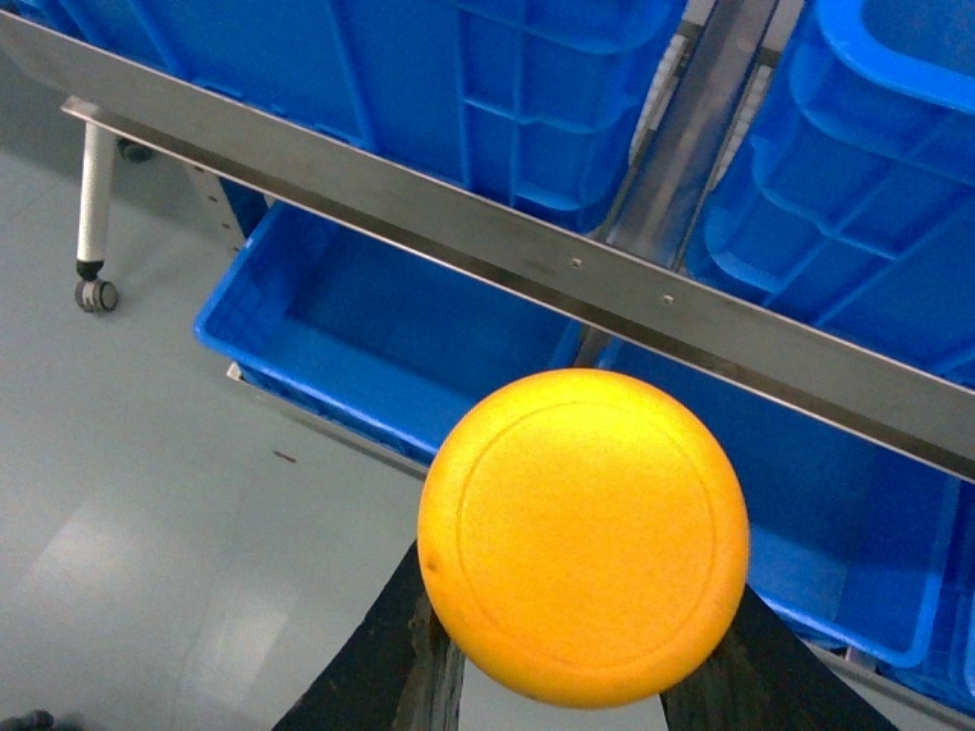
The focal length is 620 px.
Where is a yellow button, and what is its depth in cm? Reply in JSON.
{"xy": [582, 536], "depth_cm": 6.9}
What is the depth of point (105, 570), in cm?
93.0
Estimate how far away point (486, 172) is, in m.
0.331
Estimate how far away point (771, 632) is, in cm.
6.6
